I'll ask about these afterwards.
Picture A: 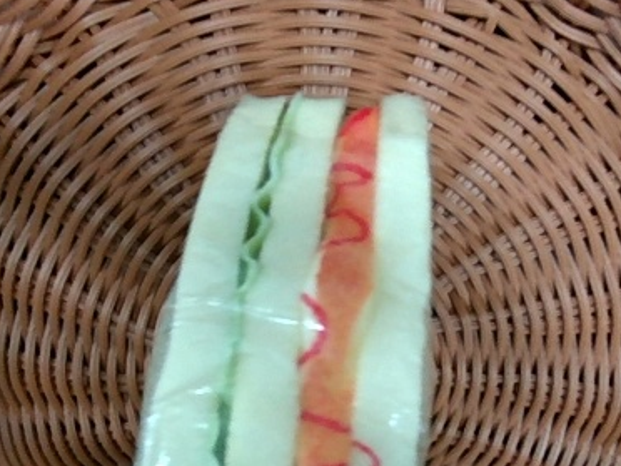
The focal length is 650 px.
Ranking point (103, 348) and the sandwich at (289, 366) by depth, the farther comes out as point (103, 348).
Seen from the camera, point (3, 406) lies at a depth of 19.3 cm.
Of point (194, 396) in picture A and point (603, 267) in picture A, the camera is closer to point (194, 396) in picture A.
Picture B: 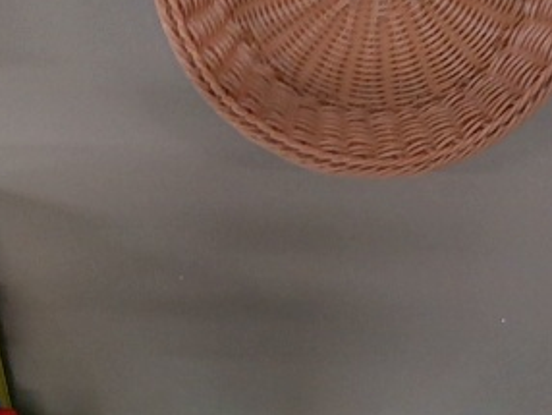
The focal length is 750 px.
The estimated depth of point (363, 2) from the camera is 53.7 cm.
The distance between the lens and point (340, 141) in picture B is 54.5 cm.
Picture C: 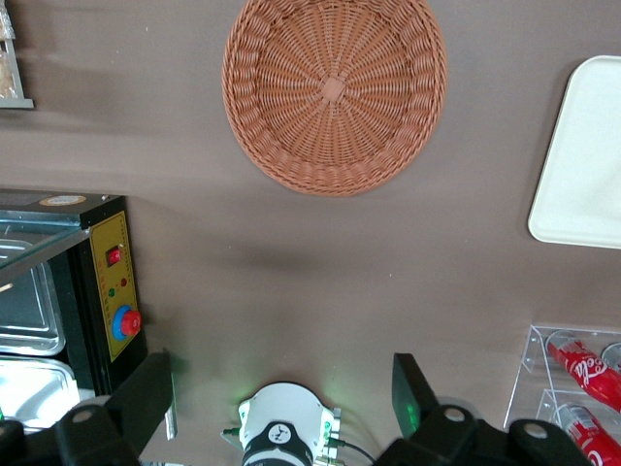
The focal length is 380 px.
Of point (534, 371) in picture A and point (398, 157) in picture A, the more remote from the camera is point (534, 371) in picture A.
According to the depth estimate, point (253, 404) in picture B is 68.1 cm from the camera.
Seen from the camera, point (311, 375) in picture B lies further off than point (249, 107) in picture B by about 12.6 cm.
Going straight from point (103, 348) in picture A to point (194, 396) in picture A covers 8.9 cm.
